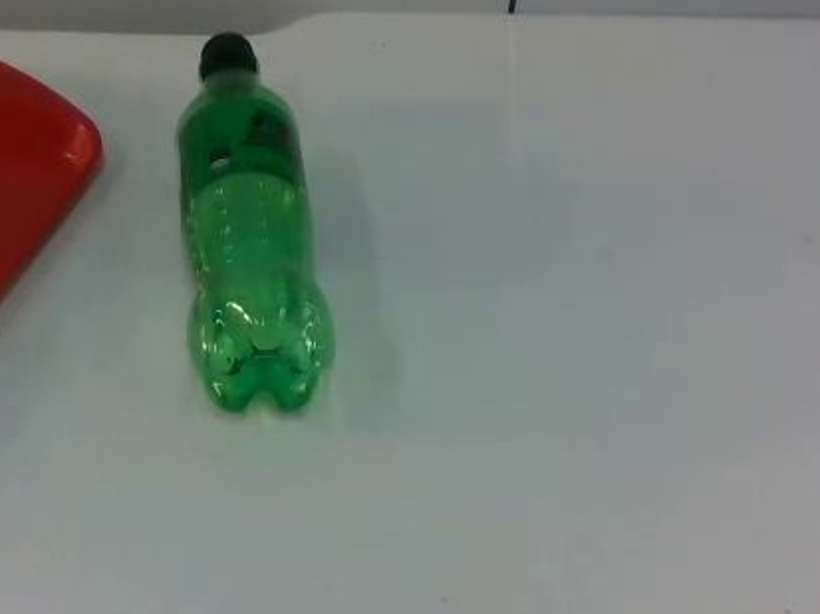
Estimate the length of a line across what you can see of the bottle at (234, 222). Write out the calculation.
Real size ≈ 5.7 cm
Edges: (182, 226), (311, 217)
Size in pixels = sqrt((311 - 182)^2 + (226 - 217)^2) = 129 px
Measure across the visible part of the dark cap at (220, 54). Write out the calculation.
Real size ≈ 2.6 cm
Edges: (201, 57), (252, 51)
Size in pixels = sqrt((252 - 201)^2 + (57 - 51)^2) = 51 px
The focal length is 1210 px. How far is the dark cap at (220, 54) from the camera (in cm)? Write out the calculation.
Depth = focal length * real size / size in pixels = 1210 * 2.6 / 51 = 61.7 cm
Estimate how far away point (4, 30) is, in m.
0.724
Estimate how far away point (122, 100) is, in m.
0.670
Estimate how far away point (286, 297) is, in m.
0.482
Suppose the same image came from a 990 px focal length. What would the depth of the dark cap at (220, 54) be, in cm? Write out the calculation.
Depth = focal length * real size / size in pixels = 990 * 2.6 / 51 = 50.5 cm
